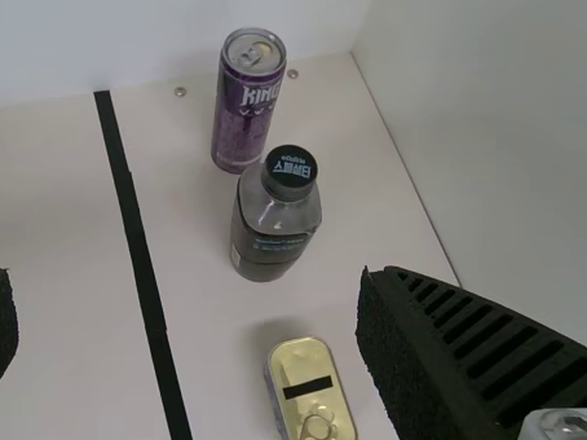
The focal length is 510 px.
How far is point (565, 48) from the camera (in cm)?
35.5
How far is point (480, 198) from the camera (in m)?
0.472
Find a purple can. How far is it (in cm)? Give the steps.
Pixel: (252, 57)
Edges: (218, 97), (275, 103)
Size in pixels = √((275 − 218)² + (103 − 97)²) = 57 px
Real size ≈ 5.1 cm
Depth = focal length × real size ÷ size in pixels = 510 × 5.1 ÷ 57 = 45.6 cm
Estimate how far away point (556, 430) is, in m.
0.061
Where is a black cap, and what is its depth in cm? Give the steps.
Pixel: (290, 167)
Edges: (282, 199), (296, 146)
Size in pixels = √((296 − 282)² + (199 − 146)²) = 55 px
Real size ≈ 4.1 cm
Depth = focal length × real size ÷ size in pixels = 510 × 4.1 ÷ 55 = 38.0 cm
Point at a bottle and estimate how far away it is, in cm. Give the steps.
Pixel: (276, 219)
Edges: (233, 211), (321, 215)
Size in pixels = √((321 − 233)² + (215 − 211)²) = 88 px
Real size ≈ 7.0 cm
Depth = focal length × real size ÷ size in pixels = 510 × 7.0 ÷ 88 = 40.6 cm
